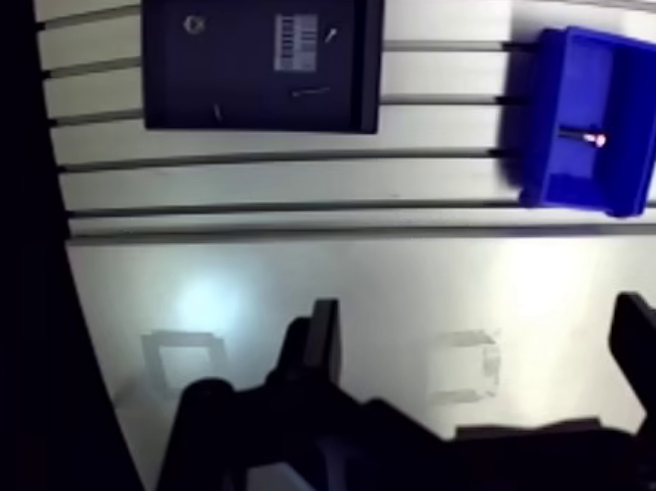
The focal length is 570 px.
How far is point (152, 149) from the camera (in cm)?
51.0
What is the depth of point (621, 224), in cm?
54.8
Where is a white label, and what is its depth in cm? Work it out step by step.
Position in the image: (294, 58)
Edge pixels: (274, 43), (316, 43)
Apparent size = 316 - 274 = 42 px
Real size ≈ 3.6 cm
Distance from the camera = focal length × real size / apparent size = 570 × 3.6 / 42 = 48.9 cm
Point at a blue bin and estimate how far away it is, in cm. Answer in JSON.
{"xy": [603, 74], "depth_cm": 48.4}
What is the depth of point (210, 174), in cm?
52.1
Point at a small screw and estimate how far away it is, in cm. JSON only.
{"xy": [195, 24], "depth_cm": 45.7}
